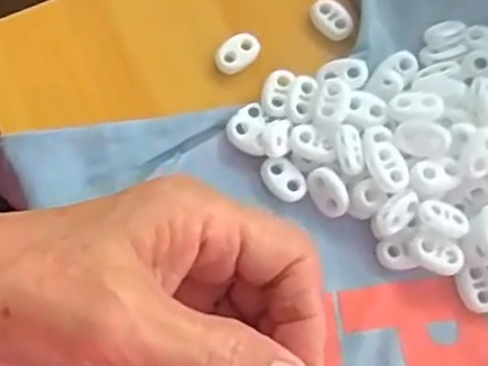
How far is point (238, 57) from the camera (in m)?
0.337
